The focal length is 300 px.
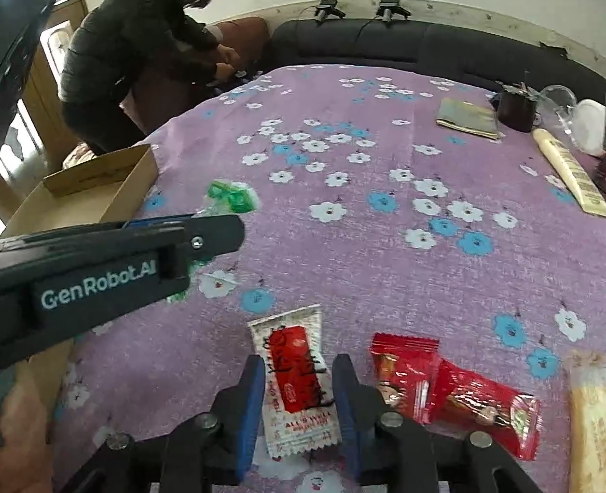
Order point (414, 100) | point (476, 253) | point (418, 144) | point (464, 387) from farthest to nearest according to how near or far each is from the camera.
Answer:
point (414, 100) → point (418, 144) → point (476, 253) → point (464, 387)

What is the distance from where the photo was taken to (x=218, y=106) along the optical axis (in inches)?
17.24

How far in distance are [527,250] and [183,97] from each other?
146.0 centimetres

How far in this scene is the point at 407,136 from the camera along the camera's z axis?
28.9 centimetres

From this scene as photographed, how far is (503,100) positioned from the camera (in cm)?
30.9

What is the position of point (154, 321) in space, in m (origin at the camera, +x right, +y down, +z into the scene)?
(-0.096, 0.046, 0.169)

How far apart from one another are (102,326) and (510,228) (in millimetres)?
307

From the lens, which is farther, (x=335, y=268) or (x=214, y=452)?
(x=335, y=268)

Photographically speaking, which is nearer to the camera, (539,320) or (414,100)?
(539,320)

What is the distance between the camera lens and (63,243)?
50 mm

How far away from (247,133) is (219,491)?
34.5 cm

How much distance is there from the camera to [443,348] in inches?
5.28

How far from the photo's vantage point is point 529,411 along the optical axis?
0.090m

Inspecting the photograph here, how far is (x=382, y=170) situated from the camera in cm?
24.7

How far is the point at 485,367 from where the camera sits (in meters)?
0.122

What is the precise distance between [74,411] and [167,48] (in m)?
1.198

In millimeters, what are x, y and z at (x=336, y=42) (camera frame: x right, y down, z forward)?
(162, -1006, 1194)

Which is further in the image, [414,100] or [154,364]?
[414,100]

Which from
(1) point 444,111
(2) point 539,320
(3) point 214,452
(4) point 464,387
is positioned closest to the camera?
(3) point 214,452

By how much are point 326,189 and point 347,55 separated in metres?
1.330

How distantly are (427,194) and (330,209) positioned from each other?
0.258ft

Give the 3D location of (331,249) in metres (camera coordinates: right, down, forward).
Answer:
(0.018, 0.002, 0.191)

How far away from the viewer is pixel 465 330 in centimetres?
13.9
